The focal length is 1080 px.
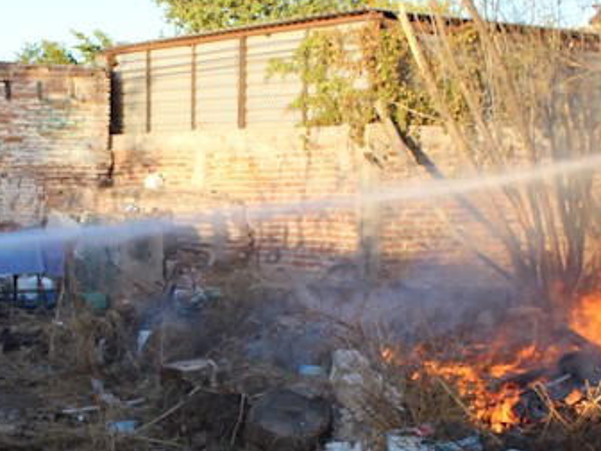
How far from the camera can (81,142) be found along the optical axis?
17.0 meters

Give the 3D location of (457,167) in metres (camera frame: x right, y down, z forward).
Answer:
(1.85, -0.69, 13.07)

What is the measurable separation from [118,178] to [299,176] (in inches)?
169

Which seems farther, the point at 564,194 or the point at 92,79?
the point at 92,79

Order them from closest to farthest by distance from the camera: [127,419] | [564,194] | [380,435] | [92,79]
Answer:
[380,435] → [127,419] → [564,194] → [92,79]

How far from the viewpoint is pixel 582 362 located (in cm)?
875

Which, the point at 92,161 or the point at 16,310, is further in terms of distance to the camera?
the point at 92,161

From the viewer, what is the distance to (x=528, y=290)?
1075 centimetres

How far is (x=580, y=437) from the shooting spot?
5750 millimetres

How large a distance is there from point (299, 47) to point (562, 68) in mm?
4246

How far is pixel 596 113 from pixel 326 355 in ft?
12.4

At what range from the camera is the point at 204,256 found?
14.7 meters

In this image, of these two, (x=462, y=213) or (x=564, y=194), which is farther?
(x=462, y=213)

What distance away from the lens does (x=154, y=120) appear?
16.8 meters

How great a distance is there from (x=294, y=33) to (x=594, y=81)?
15.6 ft

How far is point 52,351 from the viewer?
1043 cm

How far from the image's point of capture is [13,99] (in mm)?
16415

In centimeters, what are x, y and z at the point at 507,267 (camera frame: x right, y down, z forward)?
(248, 50, 1331)

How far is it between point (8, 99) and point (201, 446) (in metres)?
10.1

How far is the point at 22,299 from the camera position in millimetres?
13874

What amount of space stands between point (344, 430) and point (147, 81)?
1048 centimetres

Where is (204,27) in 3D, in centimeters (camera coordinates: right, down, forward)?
(-248, -513, 2794)

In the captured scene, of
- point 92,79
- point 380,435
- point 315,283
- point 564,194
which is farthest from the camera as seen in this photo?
point 92,79
